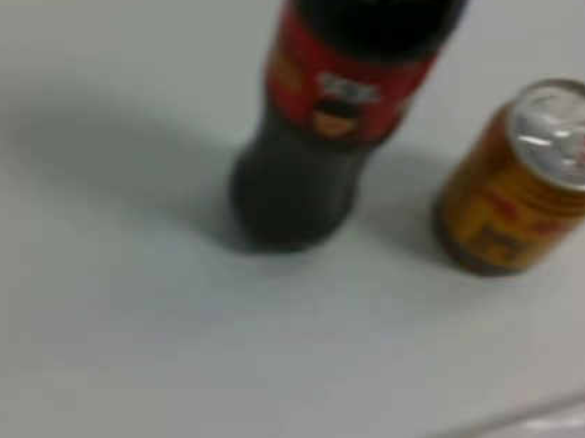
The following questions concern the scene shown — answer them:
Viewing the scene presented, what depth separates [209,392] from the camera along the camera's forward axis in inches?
14.25

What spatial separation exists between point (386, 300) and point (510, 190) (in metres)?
0.078

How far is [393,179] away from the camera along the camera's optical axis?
0.436 metres

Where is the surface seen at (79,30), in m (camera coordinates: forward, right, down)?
(0.440, -0.111, -0.098)

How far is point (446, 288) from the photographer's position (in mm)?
412

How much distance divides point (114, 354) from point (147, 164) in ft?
0.317

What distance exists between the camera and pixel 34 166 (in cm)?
39.5

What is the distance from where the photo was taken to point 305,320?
1.272 feet

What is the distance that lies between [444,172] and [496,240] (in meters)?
0.062

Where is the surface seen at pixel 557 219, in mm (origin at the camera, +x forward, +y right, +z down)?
(365, 111, 0)

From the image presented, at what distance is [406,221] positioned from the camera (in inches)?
16.73

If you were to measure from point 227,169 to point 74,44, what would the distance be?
0.105 meters

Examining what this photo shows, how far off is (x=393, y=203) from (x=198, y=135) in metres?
0.104

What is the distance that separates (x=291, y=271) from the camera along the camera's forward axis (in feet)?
1.306

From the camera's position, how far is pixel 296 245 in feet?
1.308

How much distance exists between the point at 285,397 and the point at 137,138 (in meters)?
0.144

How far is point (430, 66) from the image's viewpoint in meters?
0.287

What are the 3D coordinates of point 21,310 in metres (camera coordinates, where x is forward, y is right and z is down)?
(0.361, -0.114, 0.039)
